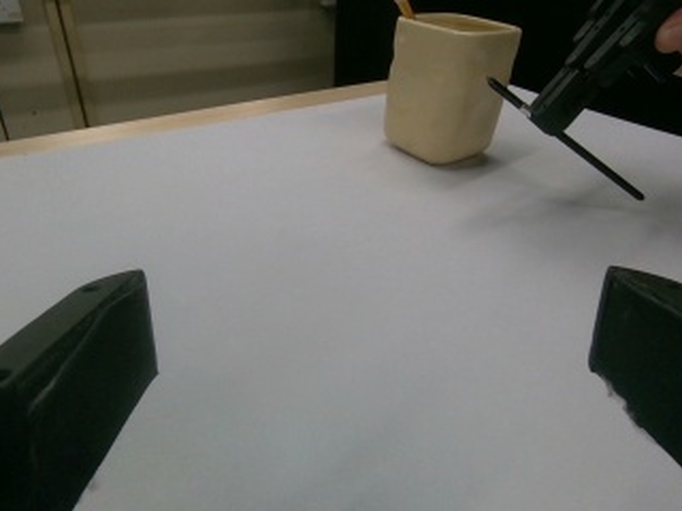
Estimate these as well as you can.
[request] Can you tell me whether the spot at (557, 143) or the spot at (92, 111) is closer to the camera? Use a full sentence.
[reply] Between the spot at (557, 143) and the spot at (92, 111), the one closer to the camera is the spot at (557, 143).
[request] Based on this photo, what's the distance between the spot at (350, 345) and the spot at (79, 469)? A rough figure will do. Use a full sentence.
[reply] The spot at (350, 345) and the spot at (79, 469) are 17cm apart.
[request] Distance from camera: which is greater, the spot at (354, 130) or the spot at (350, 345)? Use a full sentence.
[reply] Of the spot at (354, 130) and the spot at (350, 345), the more remote from the camera is the spot at (354, 130).
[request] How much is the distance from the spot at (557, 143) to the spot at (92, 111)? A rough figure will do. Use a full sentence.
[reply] distance from the spot at (557, 143) to the spot at (92, 111) is roughly 139cm
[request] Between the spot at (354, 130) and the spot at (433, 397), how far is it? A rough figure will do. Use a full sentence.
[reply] The vector from the spot at (433, 397) to the spot at (354, 130) has a length of 32cm.
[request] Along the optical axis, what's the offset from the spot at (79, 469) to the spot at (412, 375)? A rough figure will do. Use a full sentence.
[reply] The spot at (412, 375) is farther from the camera than the spot at (79, 469) by 15cm.
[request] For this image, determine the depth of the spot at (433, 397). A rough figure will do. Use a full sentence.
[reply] The camera sees the spot at (433, 397) at a depth of 21cm.
